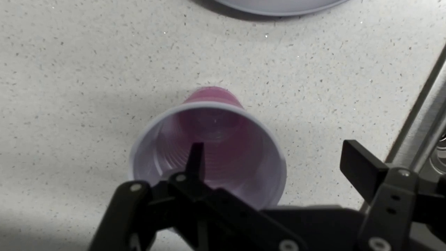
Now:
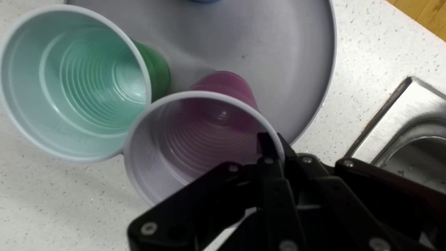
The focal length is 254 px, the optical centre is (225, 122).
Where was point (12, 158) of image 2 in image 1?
[84, 59]
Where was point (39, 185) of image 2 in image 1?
[124, 86]
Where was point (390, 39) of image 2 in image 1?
out of view
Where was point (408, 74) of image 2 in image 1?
out of view
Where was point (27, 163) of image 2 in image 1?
[102, 60]
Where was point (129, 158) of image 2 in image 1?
moved
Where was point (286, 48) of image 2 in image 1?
out of view
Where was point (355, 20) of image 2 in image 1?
out of view
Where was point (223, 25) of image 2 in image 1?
out of view
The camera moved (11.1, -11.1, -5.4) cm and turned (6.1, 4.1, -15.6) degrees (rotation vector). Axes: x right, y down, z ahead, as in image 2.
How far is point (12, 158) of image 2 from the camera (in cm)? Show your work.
Match in image 1: (84, 59)
Lens distortion: small
Without the rotation = (84, 59) rotated by (-6.1, -4.1, 15.6) degrees = (83, 47)
Disparity in y = 47 − 158 = -111 px
Pixels from centre = 47 − 122 = -75 px
Depth = (focal length × move down − pixels from centre × move ahead) ÷ disparity = (254 × (-11.1) − (-75) × (-5.4)) ÷ (-111) = (-2819.4 − 405) ÷ (-111) = -3224.4 ÷ (-111) = 29.0 cm
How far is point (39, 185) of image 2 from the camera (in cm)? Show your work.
Match in image 1: (124, 86)
Lens distortion: small
Without the rotation = (124, 86) rotated by (-6.1, -4.1, 15.6) degrees = (114, 84)
Disparity in y = 84 − 185 = -101 px
Pixels from centre = 84 − 122 = -38 px
Depth = (focal length × move down − pixels from centre × move ahead) ÷ disparity = (254 × (-11.1) − (-38) × (-5.4)) ÷ (-101) = (-2819.4 − 205.2) ÷ (-101) = -3024.6 ÷ (-101) = 29.9 cm
